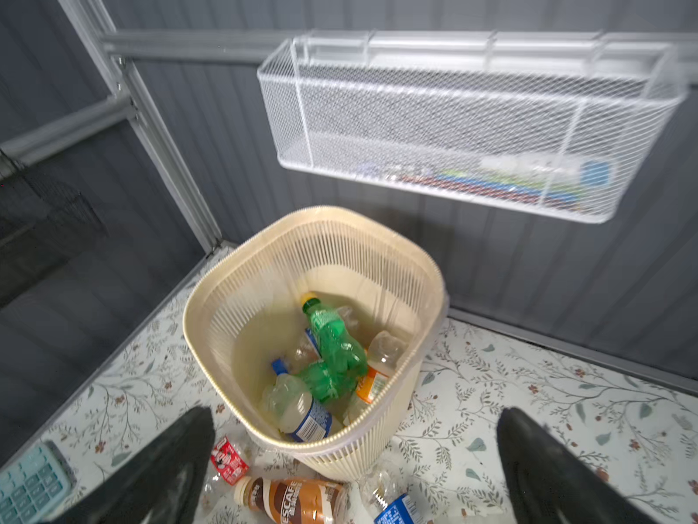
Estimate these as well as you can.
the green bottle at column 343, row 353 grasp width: 4.8 centimeters.
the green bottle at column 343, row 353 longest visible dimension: 15.1 centimeters.
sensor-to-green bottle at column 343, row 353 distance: 42.2 centimeters.
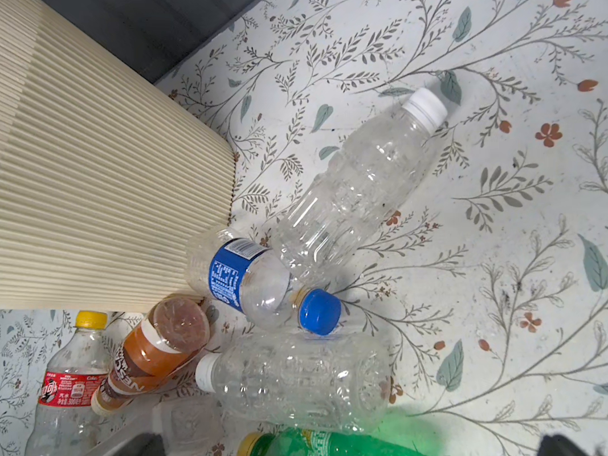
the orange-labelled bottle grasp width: 5.2 centimeters.
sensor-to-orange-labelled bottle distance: 33.3 centimeters.
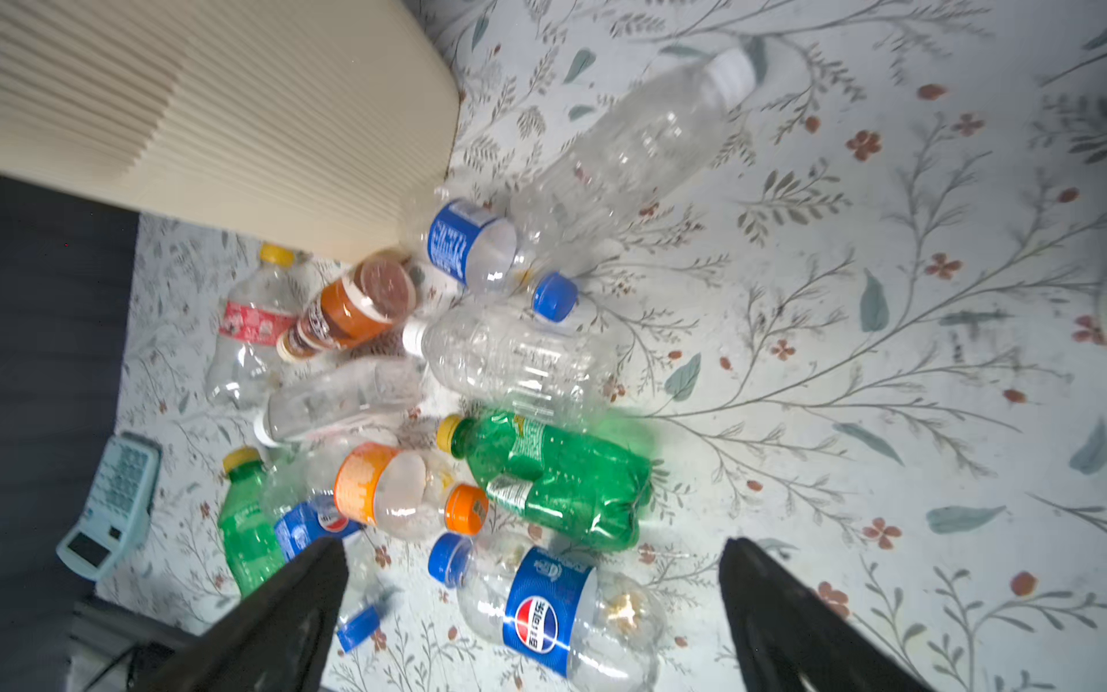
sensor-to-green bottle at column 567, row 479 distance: 24.3 centimeters.
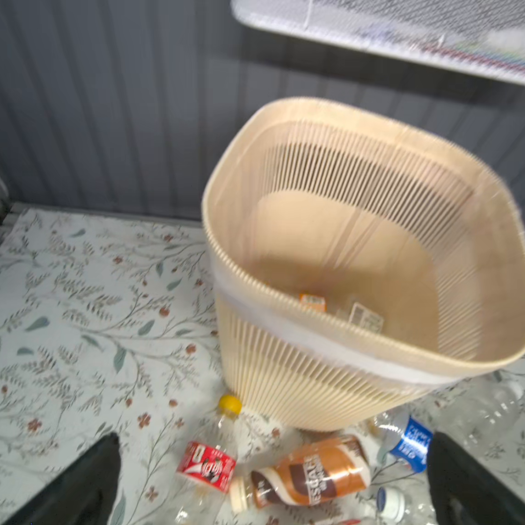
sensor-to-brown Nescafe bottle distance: 35.1 centimeters.
